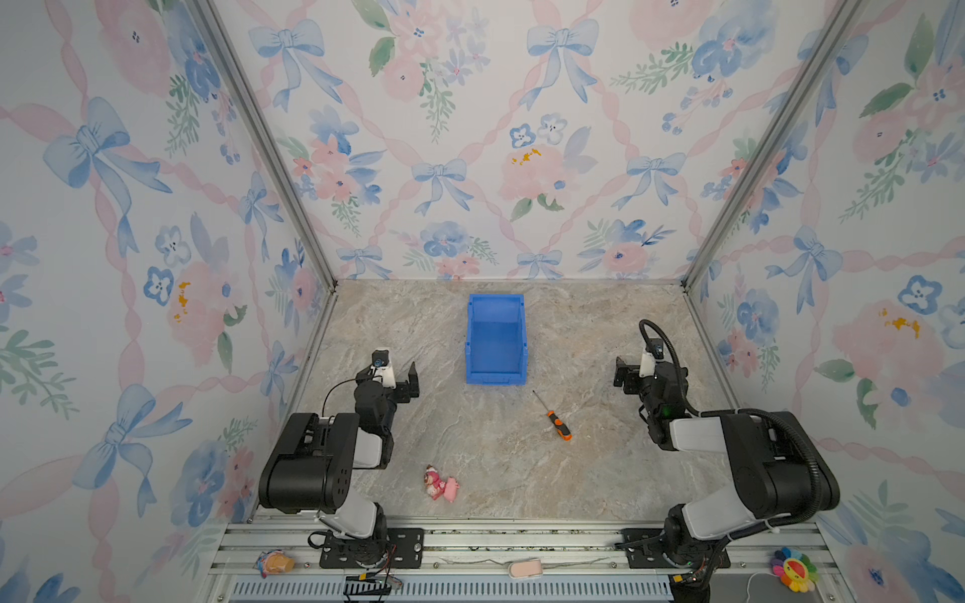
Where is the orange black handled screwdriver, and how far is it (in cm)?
(556, 421), 91.6 cm
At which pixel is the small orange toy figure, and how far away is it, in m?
(276, 562), 0.716 m
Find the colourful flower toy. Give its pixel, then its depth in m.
(796, 570), 0.715 m
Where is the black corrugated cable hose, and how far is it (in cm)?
(796, 432), 49.4 cm
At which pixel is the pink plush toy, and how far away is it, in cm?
(438, 488), 79.9 cm
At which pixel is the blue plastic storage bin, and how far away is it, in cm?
(496, 350), 108.6 cm
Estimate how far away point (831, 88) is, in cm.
74.9
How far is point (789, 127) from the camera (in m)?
0.84
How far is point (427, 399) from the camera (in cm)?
96.6
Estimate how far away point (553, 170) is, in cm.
97.3
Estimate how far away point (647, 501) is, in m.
0.82
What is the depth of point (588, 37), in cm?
75.7
